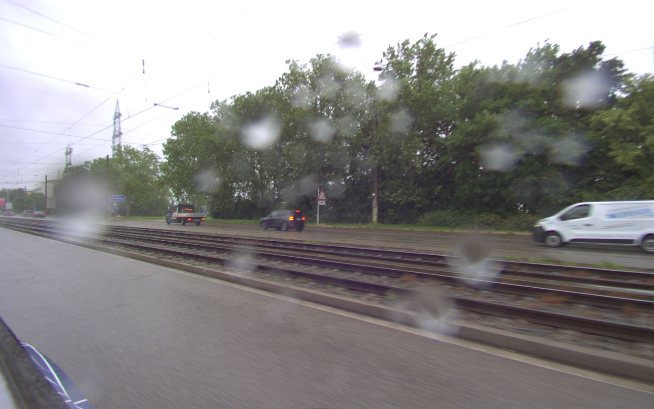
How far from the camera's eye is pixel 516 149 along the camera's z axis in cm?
1948

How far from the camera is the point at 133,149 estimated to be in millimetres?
68099

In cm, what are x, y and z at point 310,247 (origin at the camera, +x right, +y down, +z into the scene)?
(-37, 139, 1090)

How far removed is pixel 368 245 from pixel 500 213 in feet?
51.2

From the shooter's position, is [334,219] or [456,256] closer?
[456,256]

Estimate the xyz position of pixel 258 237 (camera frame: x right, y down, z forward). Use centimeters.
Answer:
(-281, 148, 1503)

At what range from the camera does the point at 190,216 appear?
120 feet

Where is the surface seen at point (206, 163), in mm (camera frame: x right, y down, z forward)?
(-15557, -5271, 45690)

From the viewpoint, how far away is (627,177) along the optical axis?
19.6m

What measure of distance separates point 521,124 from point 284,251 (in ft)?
59.4

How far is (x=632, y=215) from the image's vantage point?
41.8ft

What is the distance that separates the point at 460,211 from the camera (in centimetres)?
2479

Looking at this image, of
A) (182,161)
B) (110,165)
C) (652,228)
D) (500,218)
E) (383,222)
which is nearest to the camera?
(652,228)

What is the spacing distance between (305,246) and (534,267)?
24.2 feet

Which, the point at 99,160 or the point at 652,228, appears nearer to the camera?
the point at 652,228

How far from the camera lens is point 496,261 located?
8.49 m

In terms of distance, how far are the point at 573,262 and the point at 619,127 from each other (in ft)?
51.6

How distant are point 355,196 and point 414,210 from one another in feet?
21.5

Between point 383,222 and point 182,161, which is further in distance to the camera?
point 182,161

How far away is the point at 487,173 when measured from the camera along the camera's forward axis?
22.2 m

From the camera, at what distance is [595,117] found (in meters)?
21.2

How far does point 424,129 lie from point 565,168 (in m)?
11.0

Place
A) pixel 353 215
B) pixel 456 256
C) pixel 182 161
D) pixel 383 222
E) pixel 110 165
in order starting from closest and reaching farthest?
1. pixel 456 256
2. pixel 383 222
3. pixel 353 215
4. pixel 182 161
5. pixel 110 165
